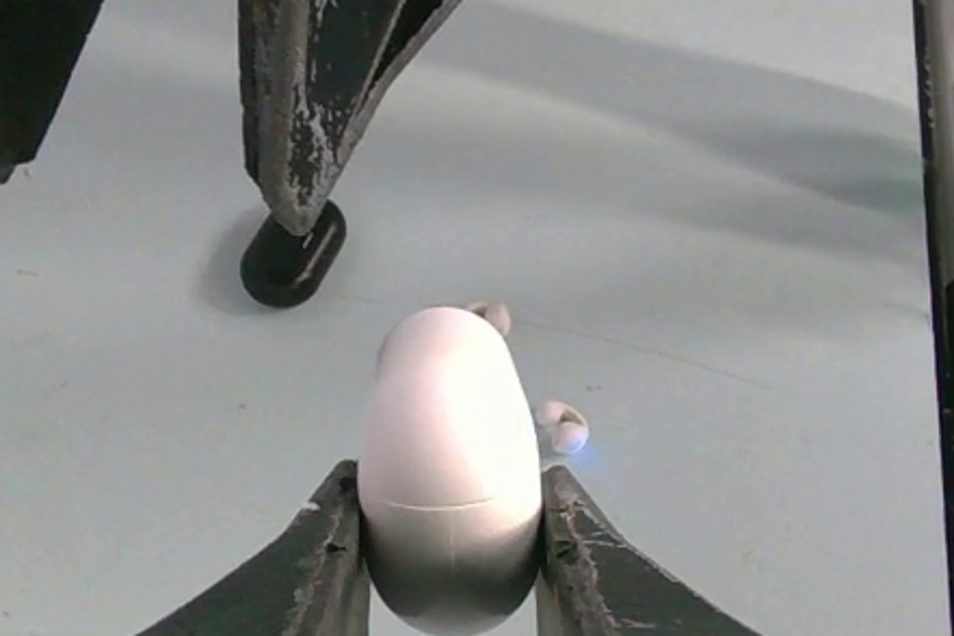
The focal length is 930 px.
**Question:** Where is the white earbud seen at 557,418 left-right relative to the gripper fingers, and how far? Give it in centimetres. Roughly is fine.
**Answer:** Right: 4 centimetres

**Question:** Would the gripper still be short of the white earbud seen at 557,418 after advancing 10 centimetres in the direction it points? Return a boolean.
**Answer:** True

